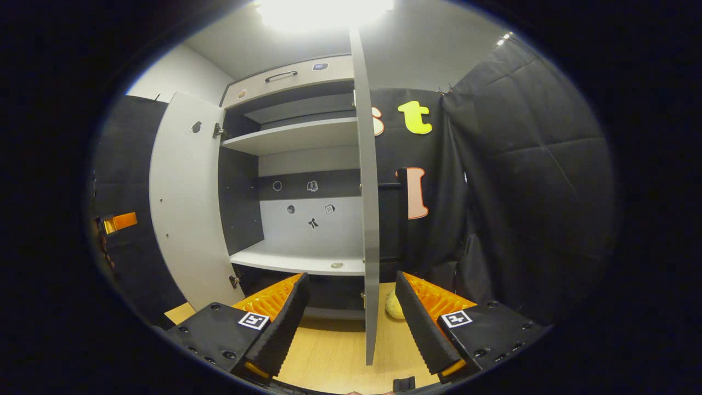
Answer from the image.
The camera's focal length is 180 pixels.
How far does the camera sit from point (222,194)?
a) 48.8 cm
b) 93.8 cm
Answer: a)
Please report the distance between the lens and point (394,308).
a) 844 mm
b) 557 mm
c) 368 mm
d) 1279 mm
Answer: b)
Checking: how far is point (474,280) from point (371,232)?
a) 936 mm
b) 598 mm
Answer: a)
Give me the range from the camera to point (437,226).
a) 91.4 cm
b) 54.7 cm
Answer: a)
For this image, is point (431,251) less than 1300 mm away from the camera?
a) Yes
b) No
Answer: a)
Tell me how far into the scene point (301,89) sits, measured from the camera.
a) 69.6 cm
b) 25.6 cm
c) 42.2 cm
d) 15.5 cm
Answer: c)
